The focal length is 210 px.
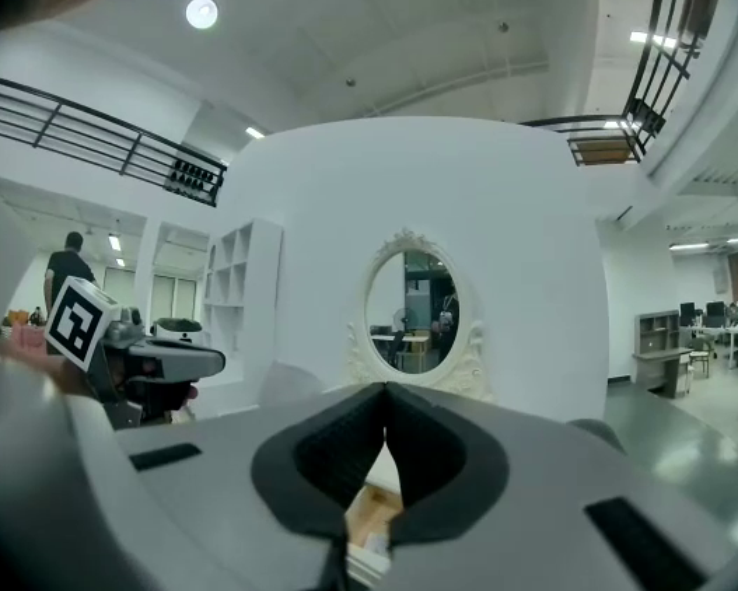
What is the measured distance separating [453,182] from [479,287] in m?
0.517

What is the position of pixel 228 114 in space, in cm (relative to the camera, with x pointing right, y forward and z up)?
(-328.3, 337.1, 403.3)

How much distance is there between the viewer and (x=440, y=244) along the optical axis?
0.883 metres

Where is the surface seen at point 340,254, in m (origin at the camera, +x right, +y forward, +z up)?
(-0.163, 1.198, 0.237)

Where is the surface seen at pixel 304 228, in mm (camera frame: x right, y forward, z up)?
(-461, 1430, 467)

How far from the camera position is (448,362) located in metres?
0.802

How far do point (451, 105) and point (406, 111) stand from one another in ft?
3.561

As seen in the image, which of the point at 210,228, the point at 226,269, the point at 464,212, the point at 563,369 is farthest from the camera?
the point at 210,228

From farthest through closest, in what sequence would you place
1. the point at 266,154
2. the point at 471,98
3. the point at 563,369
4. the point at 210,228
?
the point at 471,98 > the point at 210,228 > the point at 266,154 > the point at 563,369

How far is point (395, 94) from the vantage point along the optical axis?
3663mm

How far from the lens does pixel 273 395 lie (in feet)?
4.188

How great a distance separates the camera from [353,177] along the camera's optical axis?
1.226m

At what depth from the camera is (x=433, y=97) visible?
349.5 cm

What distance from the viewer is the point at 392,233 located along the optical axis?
1020 millimetres

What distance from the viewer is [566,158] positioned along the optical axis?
0.603m

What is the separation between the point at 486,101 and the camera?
323.1 cm

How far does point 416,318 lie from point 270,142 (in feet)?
8.894

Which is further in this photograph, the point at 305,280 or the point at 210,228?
the point at 210,228

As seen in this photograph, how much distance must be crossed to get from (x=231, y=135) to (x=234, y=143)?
218 millimetres

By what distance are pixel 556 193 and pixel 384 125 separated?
1.119m

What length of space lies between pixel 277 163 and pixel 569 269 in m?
2.478

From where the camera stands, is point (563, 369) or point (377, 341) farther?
point (377, 341)

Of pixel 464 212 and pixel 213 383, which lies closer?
pixel 464 212
